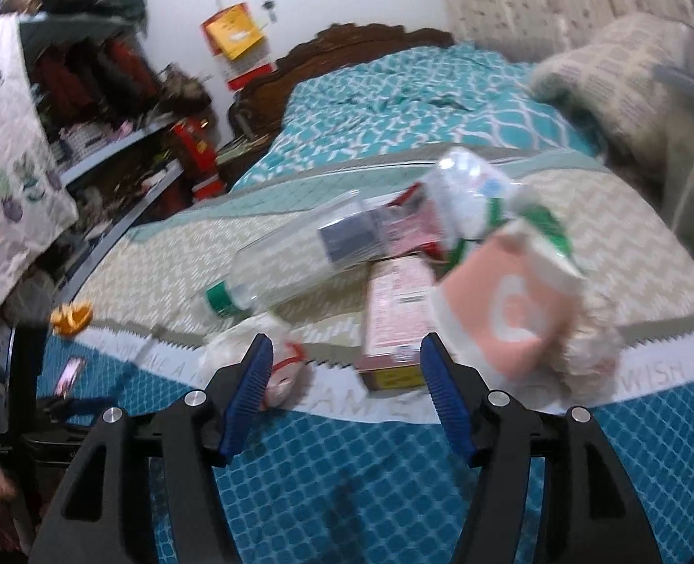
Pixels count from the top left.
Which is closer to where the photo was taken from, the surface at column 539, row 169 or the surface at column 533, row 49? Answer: The surface at column 539, row 169
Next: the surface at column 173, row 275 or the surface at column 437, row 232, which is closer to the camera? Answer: The surface at column 437, row 232
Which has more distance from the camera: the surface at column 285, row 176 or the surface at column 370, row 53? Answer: The surface at column 370, row 53
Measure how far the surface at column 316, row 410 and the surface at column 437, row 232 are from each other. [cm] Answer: 16.7 centimeters
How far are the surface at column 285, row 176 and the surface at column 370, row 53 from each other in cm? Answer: 176.7 centimeters
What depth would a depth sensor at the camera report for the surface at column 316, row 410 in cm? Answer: 19.7 centimeters
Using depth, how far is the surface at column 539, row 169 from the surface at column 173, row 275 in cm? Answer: 58.7 centimeters
